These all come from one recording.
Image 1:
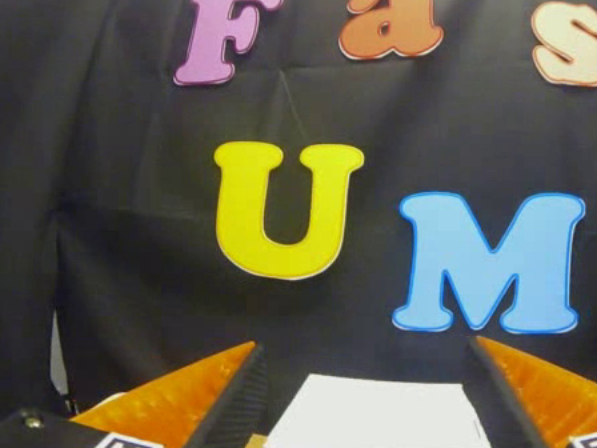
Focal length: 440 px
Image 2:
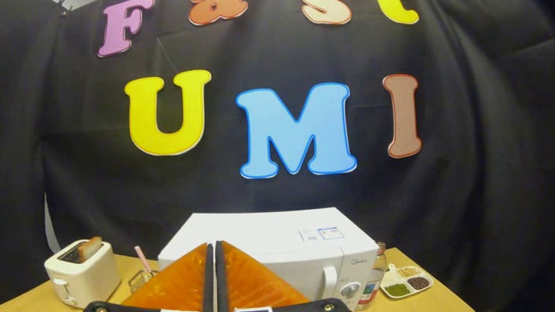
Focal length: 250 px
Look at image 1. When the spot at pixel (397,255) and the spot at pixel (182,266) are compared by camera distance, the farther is the spot at pixel (182,266).
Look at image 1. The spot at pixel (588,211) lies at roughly 25.9in from the camera.
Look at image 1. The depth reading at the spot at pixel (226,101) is 35.1in.
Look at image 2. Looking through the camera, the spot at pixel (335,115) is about 28.3in away.
